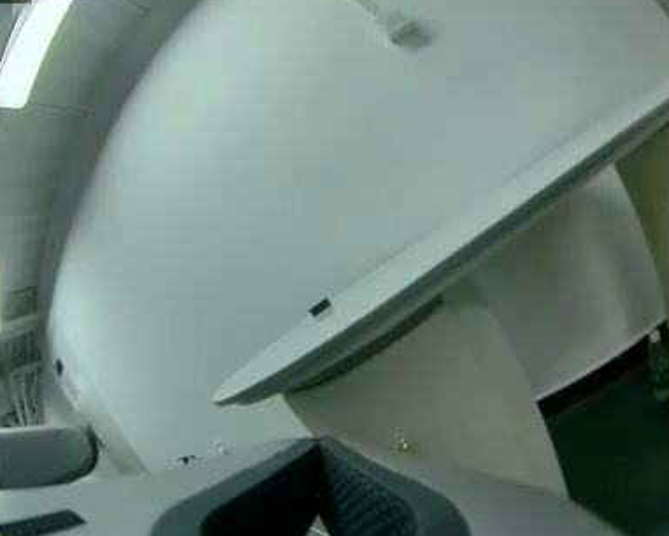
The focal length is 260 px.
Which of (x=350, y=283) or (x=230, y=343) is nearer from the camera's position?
(x=350, y=283)

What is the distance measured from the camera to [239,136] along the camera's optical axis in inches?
34.76

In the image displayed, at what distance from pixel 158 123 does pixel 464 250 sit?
4.363 feet

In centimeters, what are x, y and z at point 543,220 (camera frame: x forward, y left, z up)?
(64.0, -57.8, 14.6)

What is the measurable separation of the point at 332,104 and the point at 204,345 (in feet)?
3.55

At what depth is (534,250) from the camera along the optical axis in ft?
2.16

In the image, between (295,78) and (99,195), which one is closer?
(295,78)

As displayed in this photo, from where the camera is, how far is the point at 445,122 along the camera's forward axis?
691mm

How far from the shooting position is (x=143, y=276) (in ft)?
3.77

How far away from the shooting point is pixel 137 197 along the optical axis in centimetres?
108.6

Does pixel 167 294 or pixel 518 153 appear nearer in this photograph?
pixel 518 153

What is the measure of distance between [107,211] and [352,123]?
4.421ft

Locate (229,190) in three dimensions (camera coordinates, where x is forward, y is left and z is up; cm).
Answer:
(92.9, 38.2, 29.1)

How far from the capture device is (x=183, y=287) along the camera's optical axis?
107.1 centimetres

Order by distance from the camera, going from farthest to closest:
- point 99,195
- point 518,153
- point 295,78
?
1. point 99,195
2. point 295,78
3. point 518,153

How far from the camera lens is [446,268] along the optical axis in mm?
209

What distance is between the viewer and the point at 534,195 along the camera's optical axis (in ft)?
0.68

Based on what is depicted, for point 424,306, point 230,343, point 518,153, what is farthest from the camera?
point 230,343

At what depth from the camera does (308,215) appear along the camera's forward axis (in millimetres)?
854

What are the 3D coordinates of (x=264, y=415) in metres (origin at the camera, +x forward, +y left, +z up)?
(1.053, 0.316, -0.660)

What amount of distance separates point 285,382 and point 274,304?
735 mm

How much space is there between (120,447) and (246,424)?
201.4 cm

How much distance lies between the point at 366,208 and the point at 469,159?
32.7 cm
